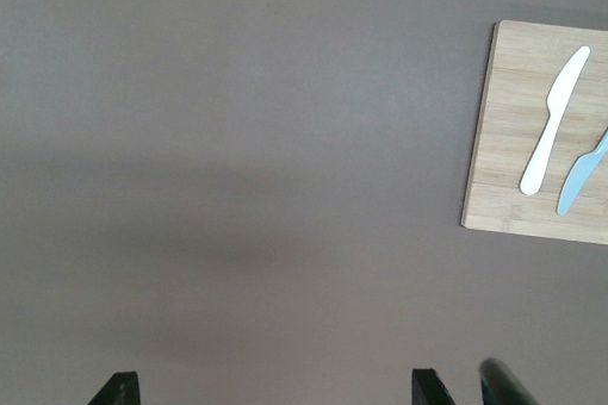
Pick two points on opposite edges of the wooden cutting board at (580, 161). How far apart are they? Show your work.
Physical size ≈ 24.1 cm
Opposite edges: (572, 240), (596, 29)
Size in the image = sqrt((596 - 572)^2 + (240 - 29)^2) = 212 px
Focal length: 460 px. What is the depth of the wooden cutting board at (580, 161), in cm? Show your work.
Distance = focal length * physical size / size in the image = 460 * 24.1 / 212 = 52.3 cm
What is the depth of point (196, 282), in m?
0.584
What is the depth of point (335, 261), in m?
0.575
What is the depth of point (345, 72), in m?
0.534
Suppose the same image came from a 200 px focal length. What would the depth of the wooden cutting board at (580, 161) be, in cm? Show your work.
Distance = focal length * physical size / size in the image = 200 * 24.1 / 212 = 22.7 cm
